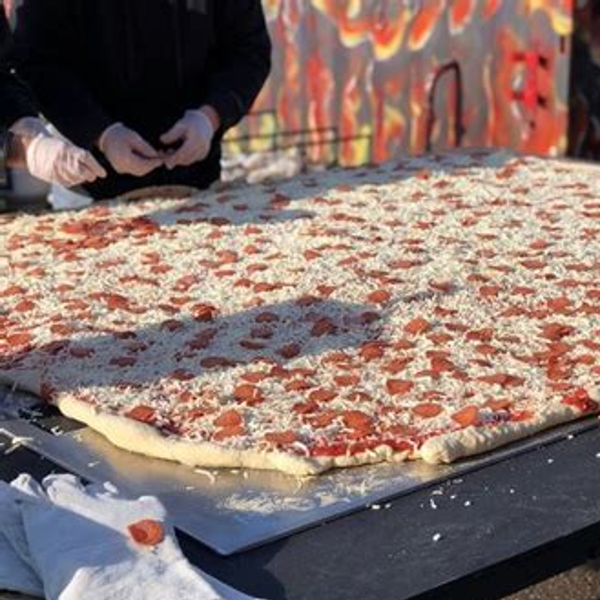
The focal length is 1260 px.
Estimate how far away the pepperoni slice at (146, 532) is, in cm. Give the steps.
Edges: (128, 531), (165, 531)
True span ~ 5.6 cm
Apparent span = 165 - 128 = 37 px
Distance = focal length * true span / apparent span = 1260 * 5.6 / 37 = 190.7 cm
